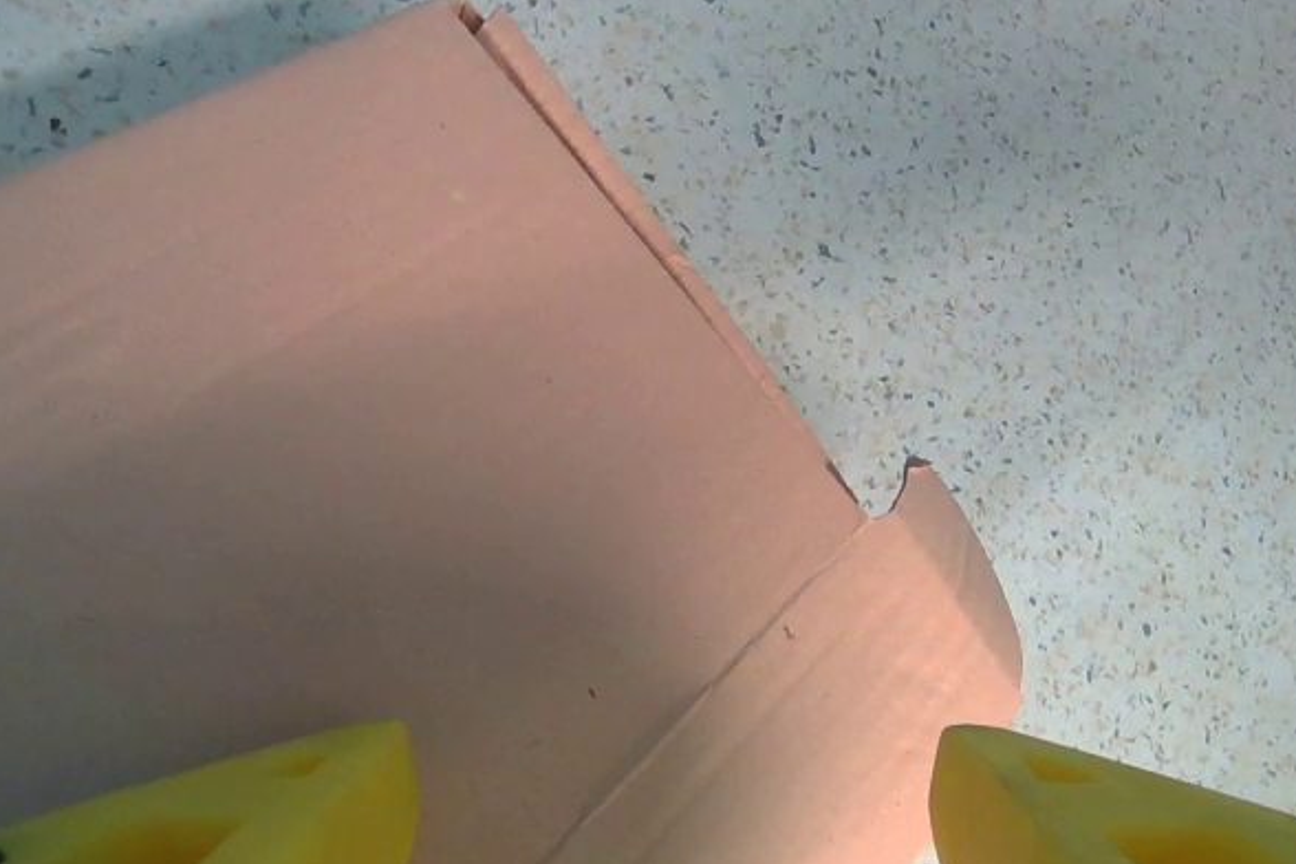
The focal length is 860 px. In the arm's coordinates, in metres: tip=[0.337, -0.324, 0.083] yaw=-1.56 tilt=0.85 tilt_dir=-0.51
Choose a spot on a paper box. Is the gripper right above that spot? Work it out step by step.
Paper box: at (358, 411)
Spot straight below the gripper: (613, 755)
Offset right in the picture ≈ -0.033 m
Offset up in the picture ≈ 0.041 m
Picture right, in the arm's axes = (cos(yaw), sin(yaw)) = (cos(-1.56), sin(-1.56)) = (0.011, -1.000)
Picture up, in the arm's axes = (-sin(yaw), cos(yaw)) = (1.000, 0.011)
Move = offset right * picture right + offset up * picture up = -0.033 * (0.011, -1.000) + 0.041 * (1.000, 0.011) = (0.041, 0.033) m
New position = tip + move = (0.337, -0.324) + (0.041, 0.033) = (0.378, -0.291) m
Length of the move = sqrt(0.041^2 + 0.033^2) = 0.053 m
Lined up (within 0.02 m)? 0.053 >= 0.02, so no
